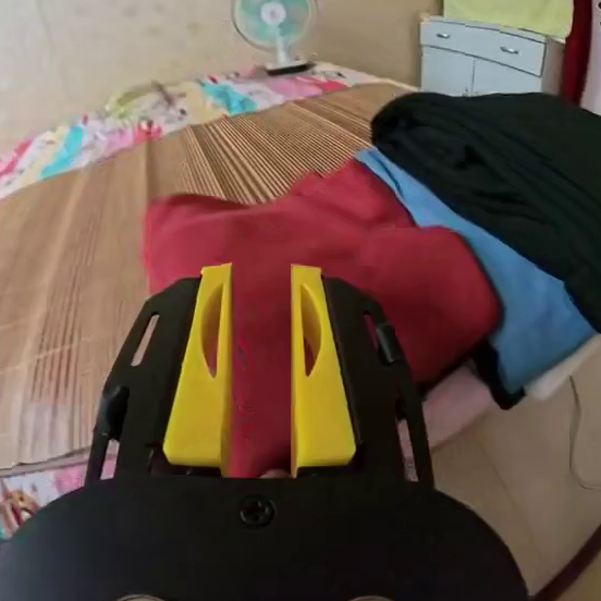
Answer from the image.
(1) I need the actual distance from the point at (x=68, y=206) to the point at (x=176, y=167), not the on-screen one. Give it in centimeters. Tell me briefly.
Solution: roughly 27.9 centimetres
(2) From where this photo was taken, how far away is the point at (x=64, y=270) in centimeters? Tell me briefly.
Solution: 40.5 centimetres from the camera.
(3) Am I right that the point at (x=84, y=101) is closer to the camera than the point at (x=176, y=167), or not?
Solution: nope
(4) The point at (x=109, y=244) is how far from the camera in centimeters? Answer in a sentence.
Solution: The depth is 44.3 centimetres.
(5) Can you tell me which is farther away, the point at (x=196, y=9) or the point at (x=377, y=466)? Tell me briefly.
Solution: The point at (x=196, y=9).
